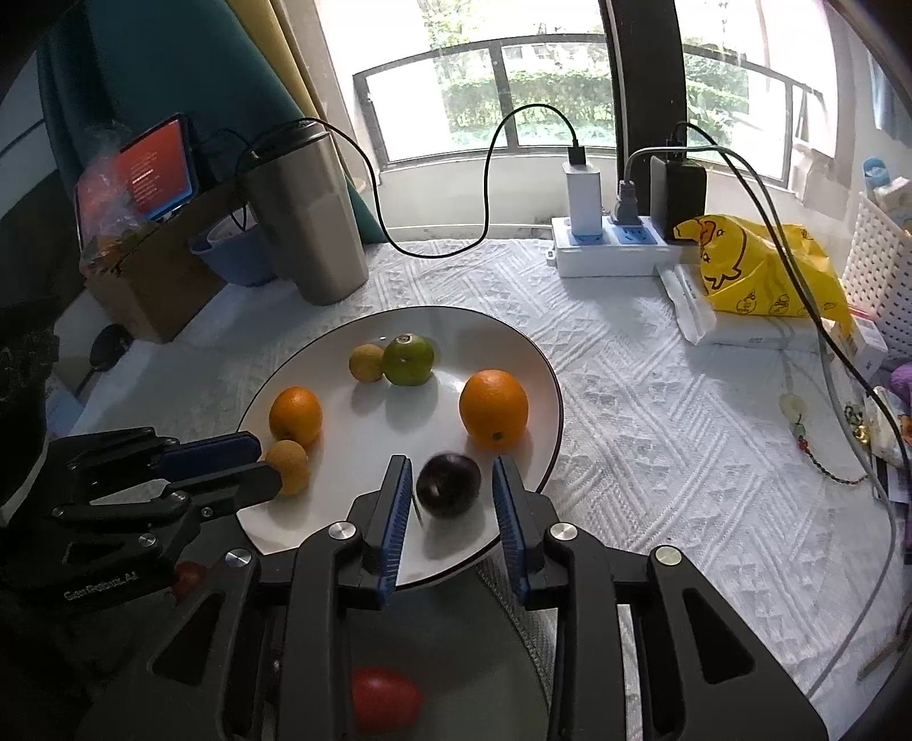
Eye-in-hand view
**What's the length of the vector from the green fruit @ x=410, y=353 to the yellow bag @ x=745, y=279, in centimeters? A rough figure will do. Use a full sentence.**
The actual distance between the green fruit @ x=410, y=353 and the yellow bag @ x=745, y=279 is close to 21 cm.

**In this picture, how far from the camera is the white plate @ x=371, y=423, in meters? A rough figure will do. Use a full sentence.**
Measured from the camera, the white plate @ x=371, y=423 is 0.20 m away.

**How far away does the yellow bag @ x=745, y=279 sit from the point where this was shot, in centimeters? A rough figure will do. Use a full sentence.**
Looking through the camera, the yellow bag @ x=745, y=279 is about 15 cm away.

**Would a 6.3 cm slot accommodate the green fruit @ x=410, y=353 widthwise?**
Yes.

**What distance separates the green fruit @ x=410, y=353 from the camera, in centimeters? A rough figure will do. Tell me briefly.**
The depth of the green fruit @ x=410, y=353 is 20 cm.

